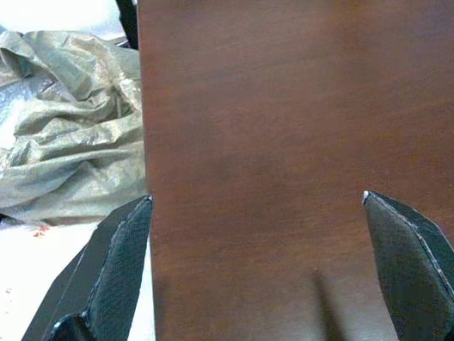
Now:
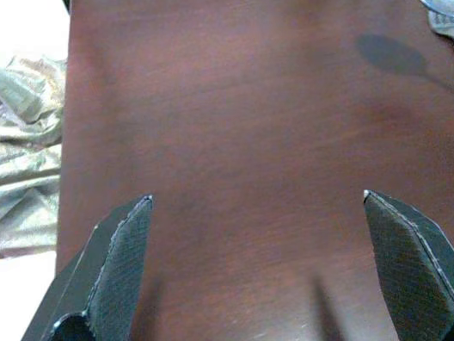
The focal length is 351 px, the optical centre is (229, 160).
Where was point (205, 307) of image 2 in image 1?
[292, 253]
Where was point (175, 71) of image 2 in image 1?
[244, 45]
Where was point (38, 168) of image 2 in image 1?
[91, 142]
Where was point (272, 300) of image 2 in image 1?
[354, 250]
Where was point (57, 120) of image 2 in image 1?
[107, 98]
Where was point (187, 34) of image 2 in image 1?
[252, 10]
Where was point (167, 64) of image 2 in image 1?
[235, 39]
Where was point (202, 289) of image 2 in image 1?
[288, 238]
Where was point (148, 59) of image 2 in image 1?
[216, 35]
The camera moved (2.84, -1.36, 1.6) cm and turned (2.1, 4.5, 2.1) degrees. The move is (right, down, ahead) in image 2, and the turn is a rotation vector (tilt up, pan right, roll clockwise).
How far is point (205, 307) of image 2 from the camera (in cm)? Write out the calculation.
In image 1: (292, 253)
Lens distortion: small
Corrected for the turn = (292, 253) rotated by (-2.1, -4.5, -2.1) degrees = (268, 264)
Parallax in x = 268 - 205 = 63 px
Pixels from centre = 268 - 229 = 39 px
Depth = (focal length * move right - pixels from centre * move ahead) / parallax = (351 * 2.84 - 39 * 1.6) / 63 = (996.84 - 62.4) / 63 = 934.44 / 63 = 14.8 cm
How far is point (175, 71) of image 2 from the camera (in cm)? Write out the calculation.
In image 1: (244, 45)
Lens distortion: small
Corrected for the turn = (244, 45) rotated by (-2.1, -4.5, -2.1) degrees = (212, 59)
Parallax in x = 212 - 175 = 37 px
Pixels from centre = 212 - 229 = -17 px
Depth = (focal length * move right - pixels from centre * move ahead) / parallax = (351 * 2.84 - (-17) * 1.6) / 37 = (996.84 - (-27.2)) / 37 = 1024.04 / 37 = 27.7 cm
